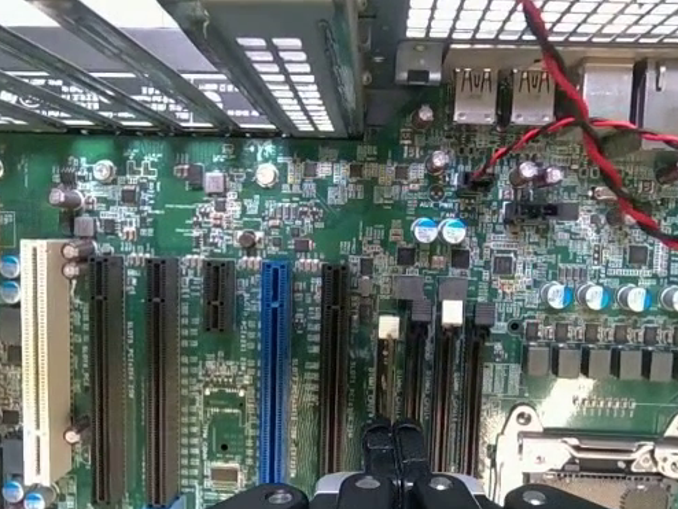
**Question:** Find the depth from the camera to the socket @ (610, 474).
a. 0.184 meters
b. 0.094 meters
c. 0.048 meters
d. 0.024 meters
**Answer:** a

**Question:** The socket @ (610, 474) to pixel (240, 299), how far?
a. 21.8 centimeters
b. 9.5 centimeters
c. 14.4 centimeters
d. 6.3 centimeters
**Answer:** c

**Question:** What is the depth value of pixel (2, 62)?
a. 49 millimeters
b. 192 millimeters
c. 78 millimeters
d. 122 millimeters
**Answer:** d

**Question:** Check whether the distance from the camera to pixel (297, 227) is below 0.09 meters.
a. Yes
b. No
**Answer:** b

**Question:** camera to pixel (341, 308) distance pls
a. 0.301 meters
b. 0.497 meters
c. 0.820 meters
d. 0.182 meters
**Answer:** d

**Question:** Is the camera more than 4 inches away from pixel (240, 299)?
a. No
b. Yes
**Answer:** b

